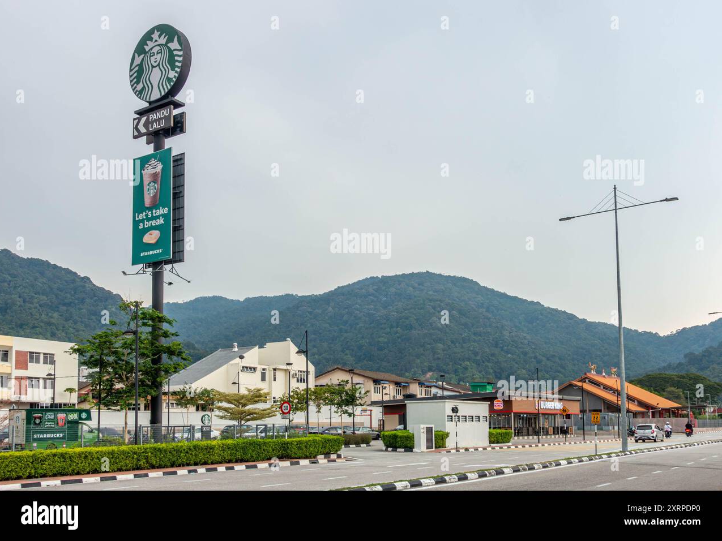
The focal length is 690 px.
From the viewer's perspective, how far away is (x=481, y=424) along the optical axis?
46315 millimetres

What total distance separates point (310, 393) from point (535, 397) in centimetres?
2319

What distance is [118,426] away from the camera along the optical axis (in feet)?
162

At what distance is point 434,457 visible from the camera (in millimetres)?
34345

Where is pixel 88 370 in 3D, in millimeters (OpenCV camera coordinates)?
(-31149, 11435, 78799)

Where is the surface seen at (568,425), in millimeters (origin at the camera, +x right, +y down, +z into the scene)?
(22160, 16625, 73696)

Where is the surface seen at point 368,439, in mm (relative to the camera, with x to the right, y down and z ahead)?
(583, 13386, 54562)

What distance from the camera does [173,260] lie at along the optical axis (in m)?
37.0

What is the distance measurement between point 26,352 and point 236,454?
3955 cm

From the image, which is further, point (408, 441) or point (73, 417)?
point (408, 441)

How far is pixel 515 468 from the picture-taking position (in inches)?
946

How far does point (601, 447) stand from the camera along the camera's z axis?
45256 mm

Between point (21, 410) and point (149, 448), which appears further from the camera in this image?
point (21, 410)

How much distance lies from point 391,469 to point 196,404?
1867 inches

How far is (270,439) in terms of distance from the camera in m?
31.4

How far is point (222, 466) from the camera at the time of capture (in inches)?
1111

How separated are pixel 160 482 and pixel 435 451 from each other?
22.0 metres

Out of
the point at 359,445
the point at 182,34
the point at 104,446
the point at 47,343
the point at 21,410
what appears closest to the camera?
the point at 104,446

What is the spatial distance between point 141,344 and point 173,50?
16.5 meters

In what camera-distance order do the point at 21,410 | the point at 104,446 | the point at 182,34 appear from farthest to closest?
the point at 182,34 → the point at 21,410 → the point at 104,446

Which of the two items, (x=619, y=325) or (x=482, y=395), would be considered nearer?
(x=619, y=325)

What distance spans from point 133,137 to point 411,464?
82.1ft
